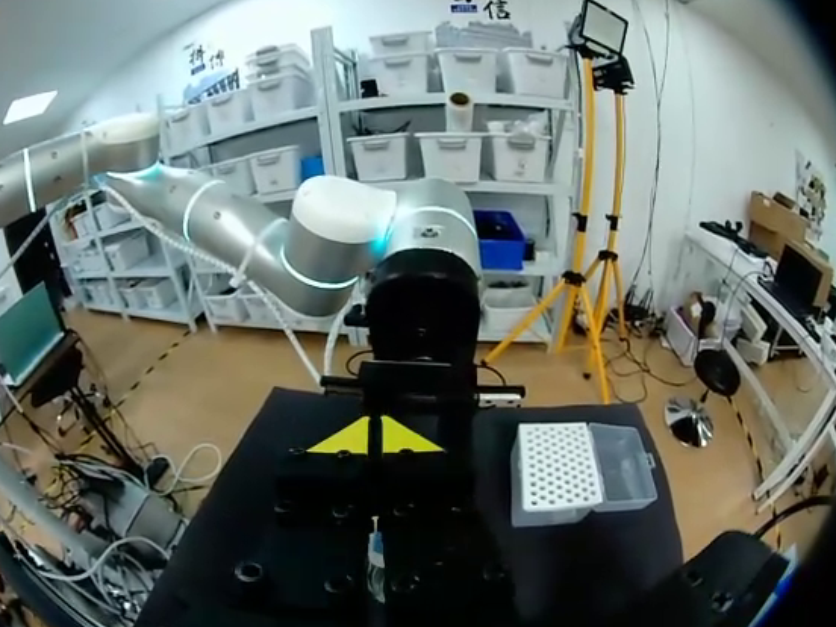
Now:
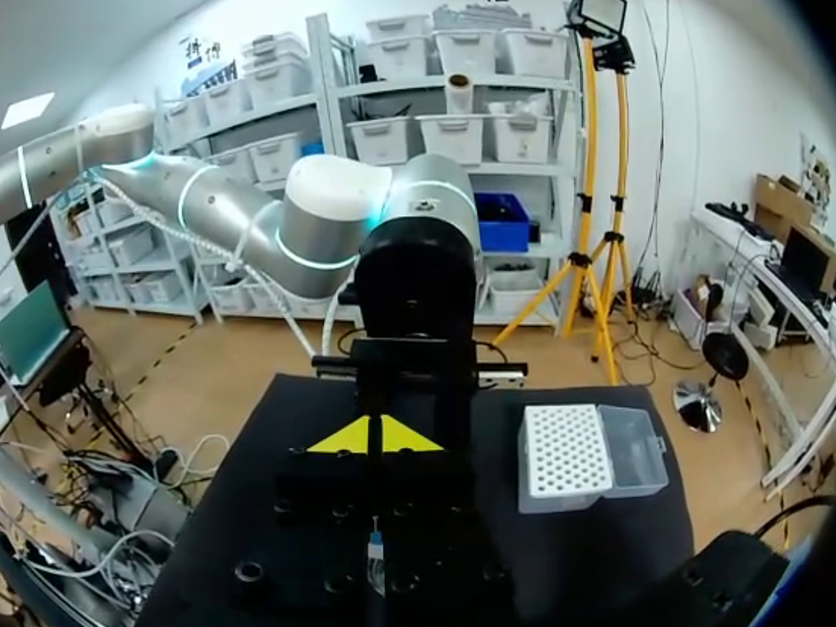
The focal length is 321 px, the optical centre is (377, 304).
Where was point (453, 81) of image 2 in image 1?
[454, 99]
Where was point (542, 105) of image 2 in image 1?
[541, 124]
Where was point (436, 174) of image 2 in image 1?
[440, 200]
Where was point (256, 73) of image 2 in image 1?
[259, 83]
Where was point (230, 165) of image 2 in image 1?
[230, 176]
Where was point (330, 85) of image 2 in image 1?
[332, 99]
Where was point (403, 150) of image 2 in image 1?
[402, 166]
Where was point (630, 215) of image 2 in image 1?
[625, 234]
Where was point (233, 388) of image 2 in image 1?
[226, 398]
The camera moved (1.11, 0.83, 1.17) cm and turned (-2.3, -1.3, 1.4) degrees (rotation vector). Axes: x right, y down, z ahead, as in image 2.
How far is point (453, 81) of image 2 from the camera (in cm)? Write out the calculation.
Match in image 1: (454, 99)
Lens distortion: too large to triangulate
Estimated depth ≈ 100.2 cm
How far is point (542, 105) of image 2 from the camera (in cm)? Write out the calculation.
Match in image 1: (541, 124)
Lens distortion: too large to triangulate
Estimated depth ≈ 98.1 cm
